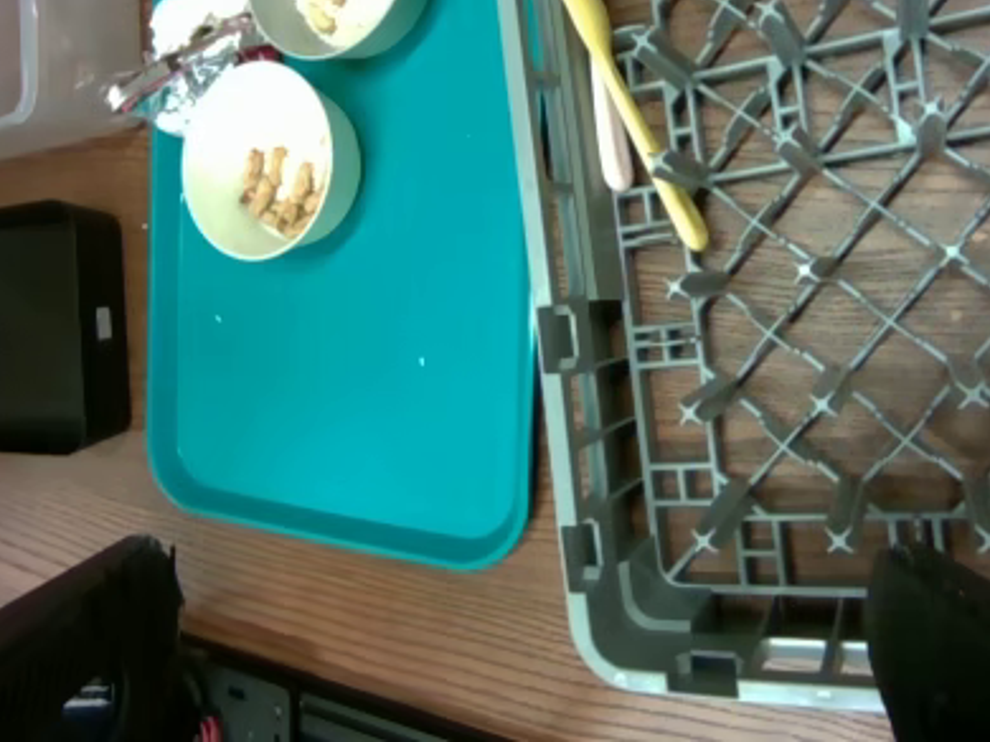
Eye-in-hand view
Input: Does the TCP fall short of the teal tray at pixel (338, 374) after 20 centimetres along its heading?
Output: Yes
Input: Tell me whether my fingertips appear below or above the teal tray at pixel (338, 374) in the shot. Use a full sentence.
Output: The fingertips appear below the teal tray at pixel (338, 374) in the shot.
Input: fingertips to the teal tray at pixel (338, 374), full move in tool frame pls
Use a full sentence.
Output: Using the gripper's own axes, the move from the fingertips to the teal tray at pixel (338, 374) is 11.9 centimetres left, 20.3 centimetres down and 38.3 centimetres forward.
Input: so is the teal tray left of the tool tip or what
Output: Yes
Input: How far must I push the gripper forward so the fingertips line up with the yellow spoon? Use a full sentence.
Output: Projected onto the approach axis, the distance from the fingertips to the yellow spoon comes to 33.9 centimetres.
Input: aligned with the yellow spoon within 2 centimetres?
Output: No
